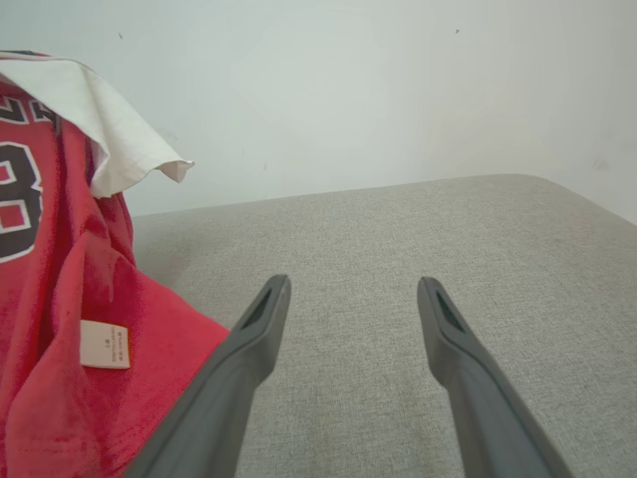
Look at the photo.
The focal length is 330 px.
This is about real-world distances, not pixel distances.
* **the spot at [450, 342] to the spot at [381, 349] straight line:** 133 mm
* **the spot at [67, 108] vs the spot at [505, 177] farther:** The spot at [505, 177]
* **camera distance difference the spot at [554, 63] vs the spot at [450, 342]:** 464 mm
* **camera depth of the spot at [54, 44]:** 545 mm
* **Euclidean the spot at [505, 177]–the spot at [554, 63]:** 302 mm
